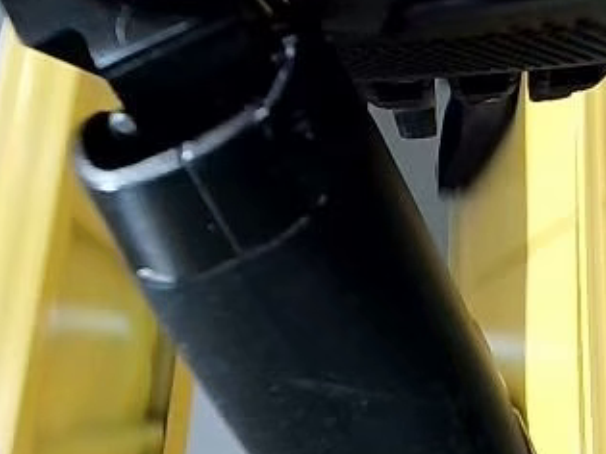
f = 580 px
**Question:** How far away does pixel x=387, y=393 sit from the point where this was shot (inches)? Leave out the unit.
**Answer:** 2.5

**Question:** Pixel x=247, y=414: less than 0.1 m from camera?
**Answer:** Yes.

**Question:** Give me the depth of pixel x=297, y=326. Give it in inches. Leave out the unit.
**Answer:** 2.4

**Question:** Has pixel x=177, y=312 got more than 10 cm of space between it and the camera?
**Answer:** No.

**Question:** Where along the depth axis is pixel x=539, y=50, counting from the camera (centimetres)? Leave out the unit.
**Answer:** 7.4

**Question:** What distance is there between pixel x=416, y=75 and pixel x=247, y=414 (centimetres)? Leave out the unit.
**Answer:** 5.2

